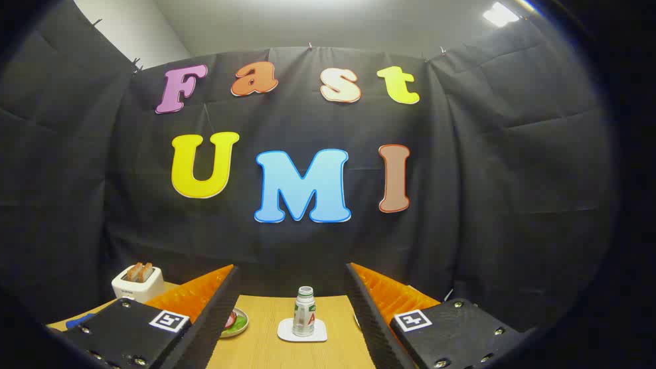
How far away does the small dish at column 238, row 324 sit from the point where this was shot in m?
0.443
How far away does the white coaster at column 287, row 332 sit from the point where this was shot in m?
0.447
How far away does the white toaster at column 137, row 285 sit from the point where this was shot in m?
0.306
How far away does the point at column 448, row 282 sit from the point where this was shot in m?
0.773
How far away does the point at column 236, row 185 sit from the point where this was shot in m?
0.702
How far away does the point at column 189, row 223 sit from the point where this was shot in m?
0.650
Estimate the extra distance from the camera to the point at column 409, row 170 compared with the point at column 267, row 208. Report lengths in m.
0.126
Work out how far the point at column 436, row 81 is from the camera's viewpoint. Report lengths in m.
0.920
